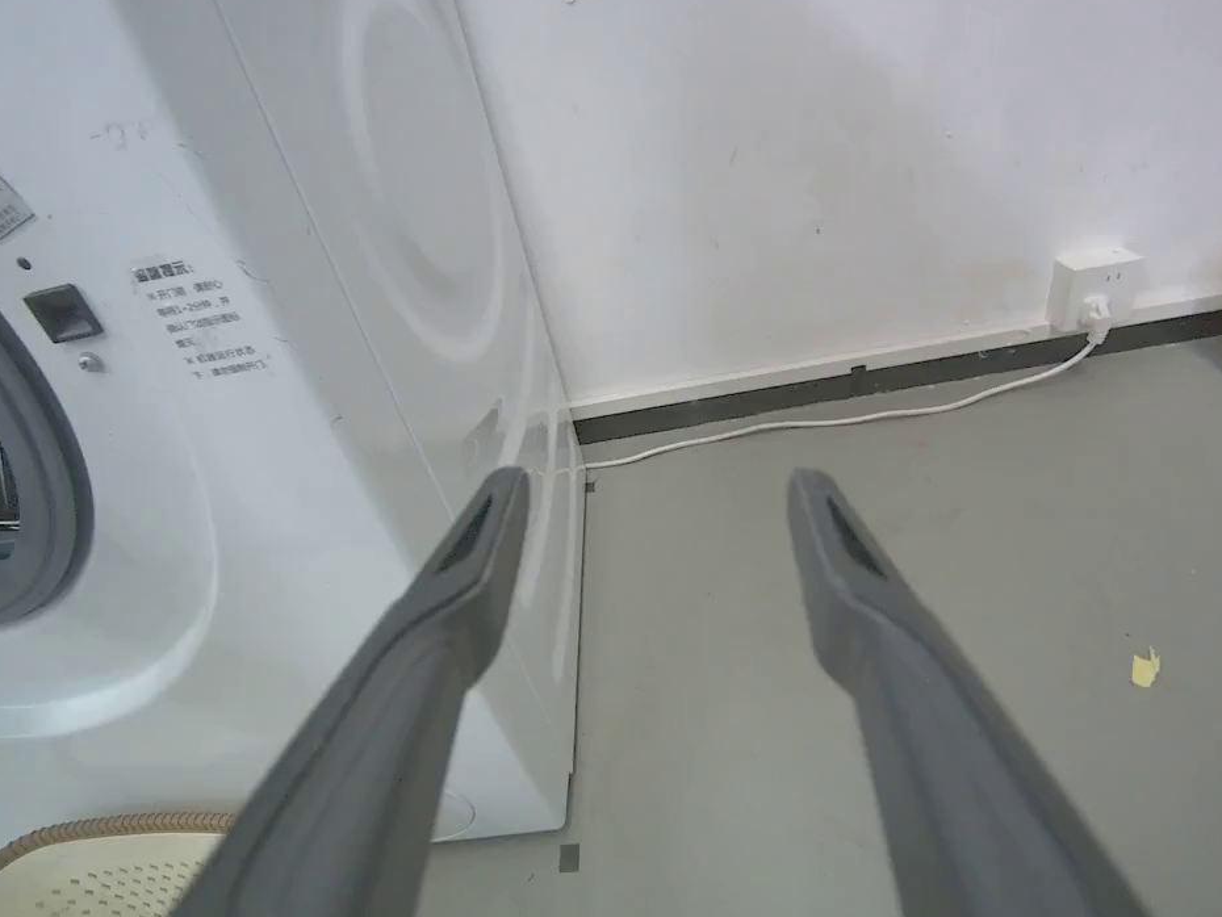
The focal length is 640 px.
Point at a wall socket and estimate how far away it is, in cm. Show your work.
Pixel: (1099, 285)
Edges: (1049, 291), (1139, 291)
Apparent size = 1139 - 1049 = 90 px
Actual size ≈ 11.4 cm
Distance from the camera = focal length × actual size / apparent size = 640 × 11.4 / 90 = 81.1 cm
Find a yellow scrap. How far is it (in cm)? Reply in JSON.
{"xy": [1145, 668], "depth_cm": 53.6}
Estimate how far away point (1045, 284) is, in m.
0.815
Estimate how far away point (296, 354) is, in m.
0.247
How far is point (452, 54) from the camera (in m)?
0.556
